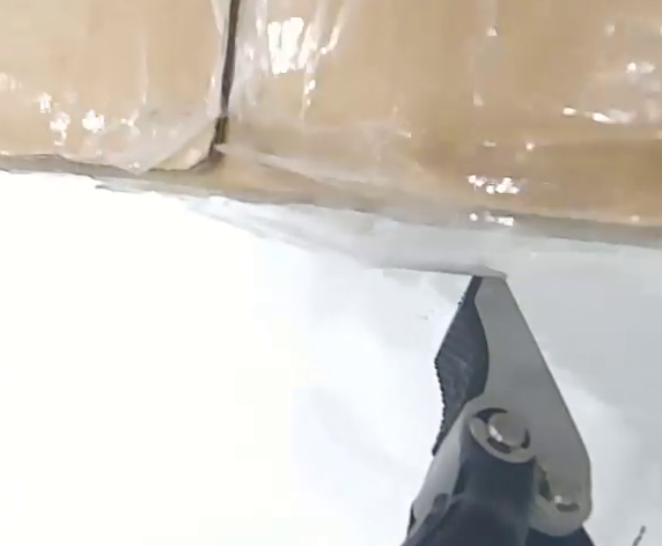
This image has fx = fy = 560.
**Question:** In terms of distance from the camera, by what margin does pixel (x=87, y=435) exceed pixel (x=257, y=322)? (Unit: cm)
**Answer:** 8.3 cm

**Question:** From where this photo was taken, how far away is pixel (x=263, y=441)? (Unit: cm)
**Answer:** 29.6 cm

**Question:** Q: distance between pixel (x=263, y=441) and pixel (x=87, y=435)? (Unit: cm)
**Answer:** 15.8 cm

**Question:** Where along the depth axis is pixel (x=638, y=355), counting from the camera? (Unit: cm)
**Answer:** 21.3 cm

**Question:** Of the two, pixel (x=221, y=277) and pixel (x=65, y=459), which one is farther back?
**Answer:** pixel (x=65, y=459)

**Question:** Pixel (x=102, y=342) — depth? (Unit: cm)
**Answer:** 35.3 cm

